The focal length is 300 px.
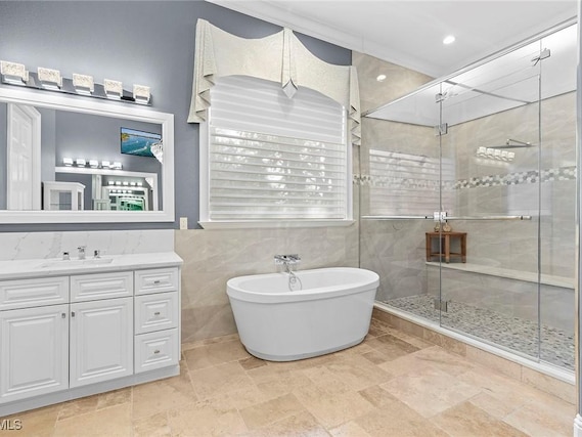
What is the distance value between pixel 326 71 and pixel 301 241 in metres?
1.82

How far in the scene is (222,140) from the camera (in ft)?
9.02

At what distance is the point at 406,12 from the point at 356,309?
2892 mm

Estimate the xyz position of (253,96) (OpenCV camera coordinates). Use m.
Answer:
(-0.37, -1.18, 2.90)

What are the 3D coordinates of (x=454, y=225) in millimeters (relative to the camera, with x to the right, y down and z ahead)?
(1880, 83, 3543)

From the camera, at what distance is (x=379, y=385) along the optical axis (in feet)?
6.69

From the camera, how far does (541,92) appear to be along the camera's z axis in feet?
9.48

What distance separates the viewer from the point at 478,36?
341 cm

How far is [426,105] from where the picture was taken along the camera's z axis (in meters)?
3.29

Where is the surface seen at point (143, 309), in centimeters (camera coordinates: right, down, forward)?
(-99, 61, 197)

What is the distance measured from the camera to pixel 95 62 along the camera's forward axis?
7.49 ft

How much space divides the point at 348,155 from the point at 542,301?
7.62 ft

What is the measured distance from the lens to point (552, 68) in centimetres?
269

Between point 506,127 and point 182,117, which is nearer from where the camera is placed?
point 182,117

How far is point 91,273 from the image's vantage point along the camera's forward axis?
5.98ft

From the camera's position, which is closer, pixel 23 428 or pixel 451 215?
pixel 23 428

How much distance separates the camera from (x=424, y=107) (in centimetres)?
331

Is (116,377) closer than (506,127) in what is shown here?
Yes

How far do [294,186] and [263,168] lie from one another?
387 mm

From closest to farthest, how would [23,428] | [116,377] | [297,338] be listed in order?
[23,428] < [116,377] < [297,338]

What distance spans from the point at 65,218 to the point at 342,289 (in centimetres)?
219

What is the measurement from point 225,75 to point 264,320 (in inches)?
83.2

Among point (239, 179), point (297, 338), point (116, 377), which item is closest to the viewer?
point (116, 377)
